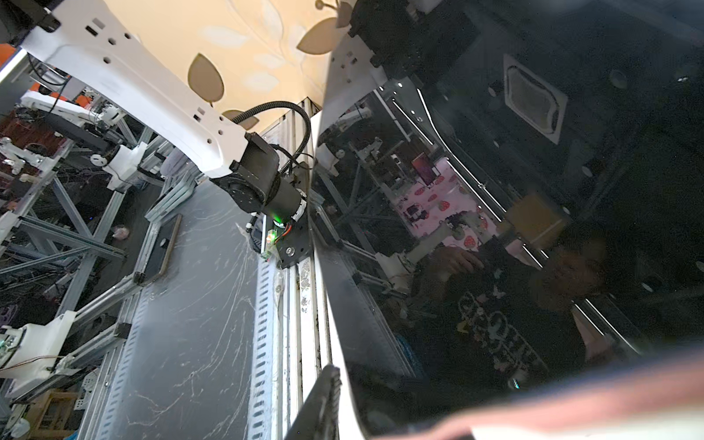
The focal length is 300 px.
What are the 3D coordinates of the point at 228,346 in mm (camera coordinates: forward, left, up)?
(478, 187, -182)

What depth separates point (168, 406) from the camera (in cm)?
49.4

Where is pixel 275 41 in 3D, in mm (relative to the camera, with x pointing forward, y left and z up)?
(615, 153, 345)

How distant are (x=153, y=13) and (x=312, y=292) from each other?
0.559 m

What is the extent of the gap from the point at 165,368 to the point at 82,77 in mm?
449

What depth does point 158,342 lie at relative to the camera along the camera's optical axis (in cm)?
59.6

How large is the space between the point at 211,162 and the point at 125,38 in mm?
132

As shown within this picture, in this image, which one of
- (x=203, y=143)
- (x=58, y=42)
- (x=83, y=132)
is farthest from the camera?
(x=83, y=132)

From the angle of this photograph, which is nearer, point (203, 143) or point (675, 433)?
point (675, 433)

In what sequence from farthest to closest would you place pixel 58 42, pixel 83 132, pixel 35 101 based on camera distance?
pixel 83 132 → pixel 35 101 → pixel 58 42

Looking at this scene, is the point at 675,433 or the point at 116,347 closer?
the point at 675,433

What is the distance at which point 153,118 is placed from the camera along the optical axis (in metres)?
0.329

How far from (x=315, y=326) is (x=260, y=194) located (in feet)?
0.617

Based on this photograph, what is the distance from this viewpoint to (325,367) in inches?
3.58

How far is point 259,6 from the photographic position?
568 millimetres

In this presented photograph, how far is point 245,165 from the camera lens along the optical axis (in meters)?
0.406

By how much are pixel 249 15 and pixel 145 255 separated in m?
0.608

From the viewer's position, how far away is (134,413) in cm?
53.7

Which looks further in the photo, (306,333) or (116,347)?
(116,347)

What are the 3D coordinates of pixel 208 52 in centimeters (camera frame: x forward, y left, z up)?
(61.8, 28.7, 31.9)

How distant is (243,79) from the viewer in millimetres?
664

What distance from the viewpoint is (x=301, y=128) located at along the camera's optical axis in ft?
2.097

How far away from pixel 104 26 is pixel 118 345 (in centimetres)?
63.1
